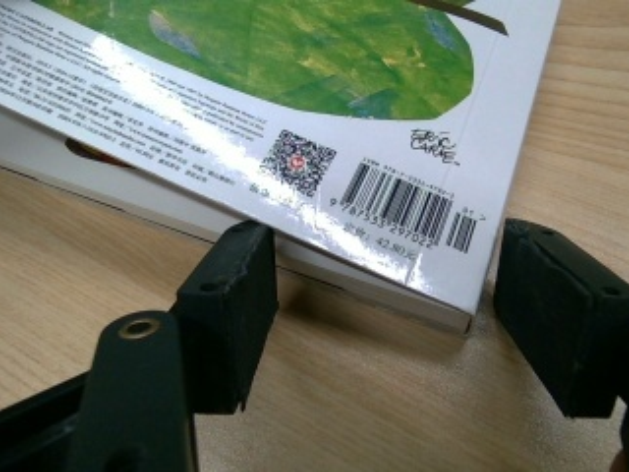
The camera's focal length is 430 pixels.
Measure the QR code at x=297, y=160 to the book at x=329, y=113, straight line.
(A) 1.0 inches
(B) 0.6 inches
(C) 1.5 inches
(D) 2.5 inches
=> B
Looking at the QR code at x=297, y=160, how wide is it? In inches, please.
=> 0.6 inches
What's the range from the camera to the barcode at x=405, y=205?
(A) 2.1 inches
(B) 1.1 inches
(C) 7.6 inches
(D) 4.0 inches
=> D
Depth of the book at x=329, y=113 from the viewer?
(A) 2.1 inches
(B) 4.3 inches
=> B
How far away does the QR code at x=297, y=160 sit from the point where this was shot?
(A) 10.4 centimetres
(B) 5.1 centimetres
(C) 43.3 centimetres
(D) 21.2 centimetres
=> A
